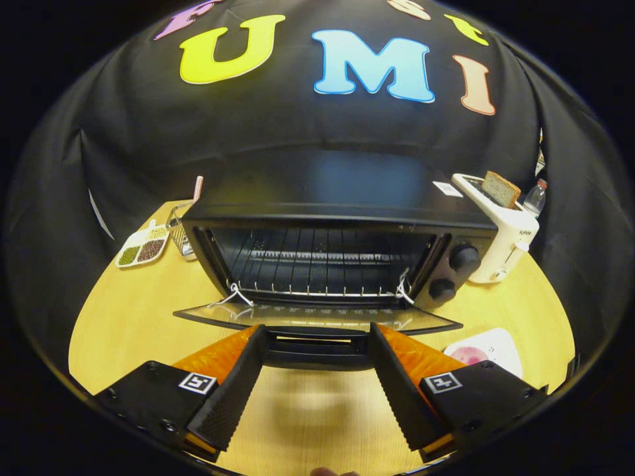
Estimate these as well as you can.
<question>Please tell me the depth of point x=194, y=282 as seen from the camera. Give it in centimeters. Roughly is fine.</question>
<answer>33 centimeters</answer>
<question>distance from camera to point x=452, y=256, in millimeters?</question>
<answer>190 millimeters</answer>
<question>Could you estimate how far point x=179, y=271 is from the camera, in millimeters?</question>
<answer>355 millimeters</answer>
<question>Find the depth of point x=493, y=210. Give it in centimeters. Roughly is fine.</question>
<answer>25 centimeters</answer>
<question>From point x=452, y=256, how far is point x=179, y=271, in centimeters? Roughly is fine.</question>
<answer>45 centimeters</answer>
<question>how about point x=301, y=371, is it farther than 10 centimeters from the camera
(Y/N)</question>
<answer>Y</answer>
